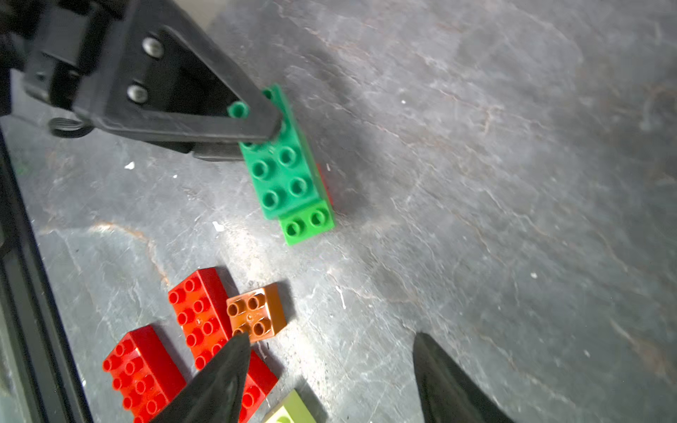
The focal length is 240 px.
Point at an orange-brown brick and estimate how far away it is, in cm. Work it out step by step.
Position in the image: (255, 309)
Opposite edges: (231, 322), (282, 307)
Size in pixels = sqrt((282 - 231)^2 + (322 - 307)^2) = 53 px
Physical size ≈ 3.7 cm
Depth = focal length * physical size / size in pixels = 240 * 3.7 / 53 = 16.8 cm
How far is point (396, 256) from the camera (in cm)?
16.7
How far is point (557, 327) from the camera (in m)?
0.142
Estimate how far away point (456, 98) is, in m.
0.169
